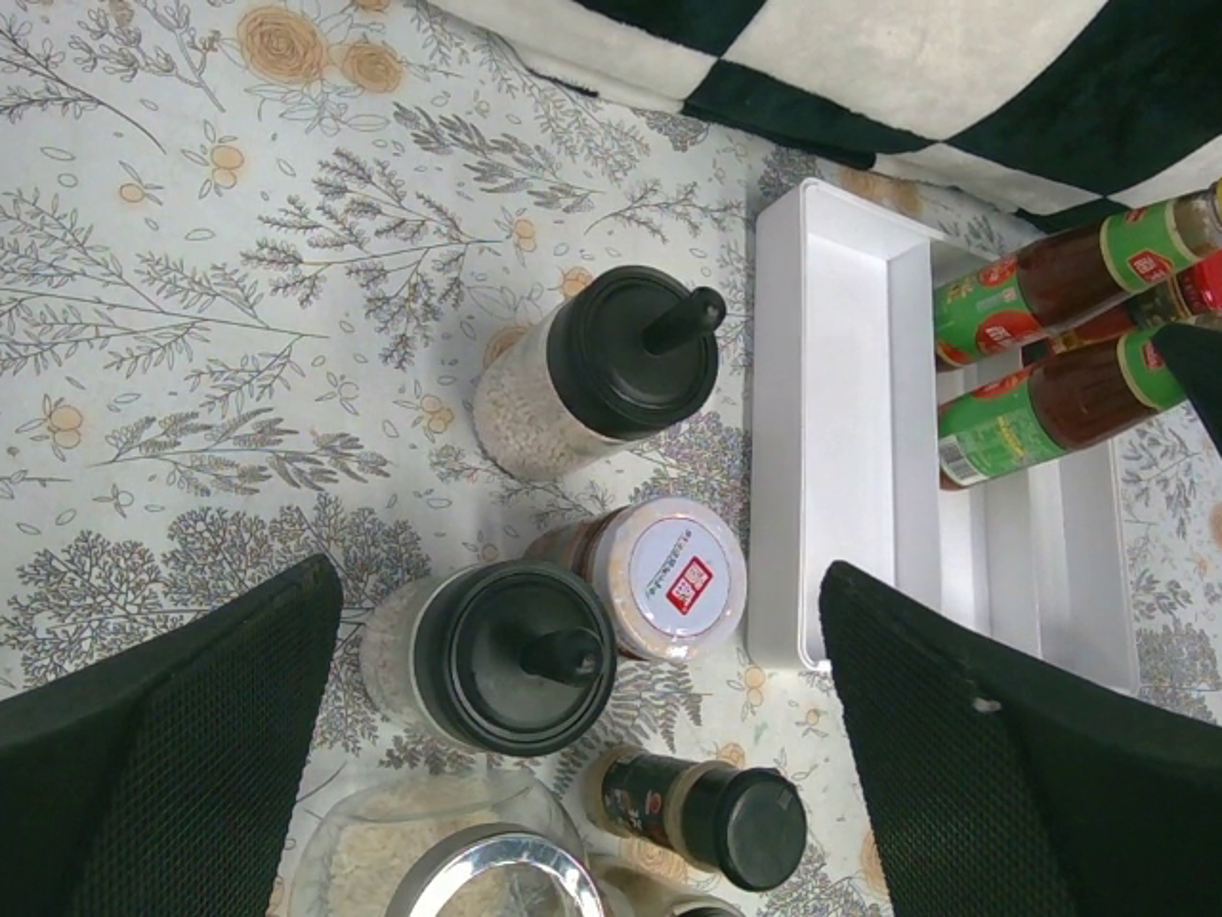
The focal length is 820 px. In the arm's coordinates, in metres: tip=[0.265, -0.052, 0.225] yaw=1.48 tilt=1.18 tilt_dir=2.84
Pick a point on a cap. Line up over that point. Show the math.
Cap: pixel (632, 348)
Spot straight below the gripper: (350, 630)
Gap right in the picture: about 0.070 m
Gap up in the picture: about 0.096 m
Picture right, in the arm's axes = (cos(yaw), sin(yaw)) = (cos(1.48), sin(1.48)) = (0.091, 0.996)
Picture up, in the arm's axes = (-sin(yaw), cos(yaw)) = (-0.996, 0.091)
Move = gap right * picture right + gap up * picture up = 0.070 * (0.091, 0.996) + 0.096 * (-0.996, 0.091) = (-0.089, 0.078) m
Target = tip + move = (0.265, -0.052) + (-0.089, 0.078) = (0.176, 0.026) m
Length of the move = sqrt((-0.089)^2 + 0.078^2) = 0.118 m
Already lined up (within 0.02 m)? 0.118 >= 0.02, so no
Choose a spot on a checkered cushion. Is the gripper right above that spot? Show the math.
Checkered cushion: pixel (1081, 106)
Spot straight below the gripper: (350, 630)
Gap right in the picture: about 0.336 m
Gap up in the picture: about 0.280 m
Picture right, in the arm's axes = (cos(yaw), sin(yaw)) = (cos(1.48), sin(1.48)) = (0.091, 0.996)
Picture up, in the arm's axes = (-sin(yaw), cos(yaw)) = (-0.996, 0.091)
Move = gap right * picture right + gap up * picture up = 0.336 * (0.091, 0.996) + 0.280 * (-0.996, 0.091) = (-0.248, 0.360) m
Target = tip + move = (0.265, -0.052) + (-0.248, 0.360) = (0.017, 0.308) m
Length of the move = sqrt((-0.248)^2 + 0.360^2) = 0.437 m
Lined up (within 0.02 m)? 0.437 >= 0.02, so no
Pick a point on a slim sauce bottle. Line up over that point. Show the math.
Slim sauce bottle: pixel (1087, 266)
Spot straight below the gripper: (350, 630)
Gap right in the picture: about 0.333 m
Gap up in the picture: about 0.188 m
Picture right, in the arm's axes = (cos(yaw), sin(yaw)) = (cos(1.48), sin(1.48)) = (0.091, 0.996)
Picture up, in the arm's axes = (-sin(yaw), cos(yaw)) = (-0.996, 0.091)
Move = gap right * picture right + gap up * picture up = 0.333 * (0.091, 0.996) + 0.188 * (-0.996, 0.091) = (-0.157, 0.349) m
Target = tip + move = (0.265, -0.052) + (-0.157, 0.349) = (0.108, 0.297) m
Length of the move = sqrt((-0.157)^2 + 0.349^2) = 0.383 m
Already lined up (within 0.02 m)? 0.383 >= 0.02, so no
